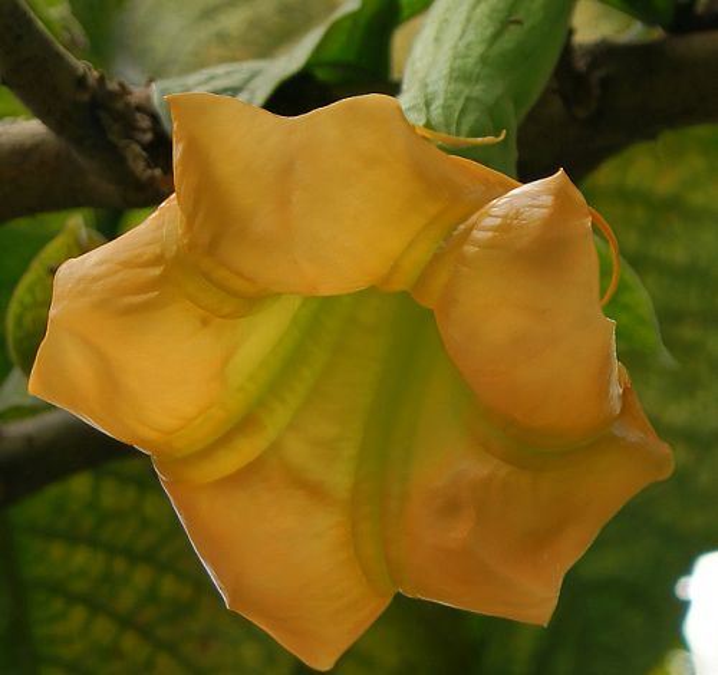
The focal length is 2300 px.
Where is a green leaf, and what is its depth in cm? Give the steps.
Pixel: (40, 292)
Edges: (10, 356), (78, 217)
Span in the image = √((78 − 10)² + (356 − 217)²) = 155 px
Actual span ≈ 4.2 cm
Depth = focal length × actual span / span in the image = 2300 × 4.2 / 155 = 62.3 cm
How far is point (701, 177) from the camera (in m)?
0.70
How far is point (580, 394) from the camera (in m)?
0.43
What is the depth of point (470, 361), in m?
0.43
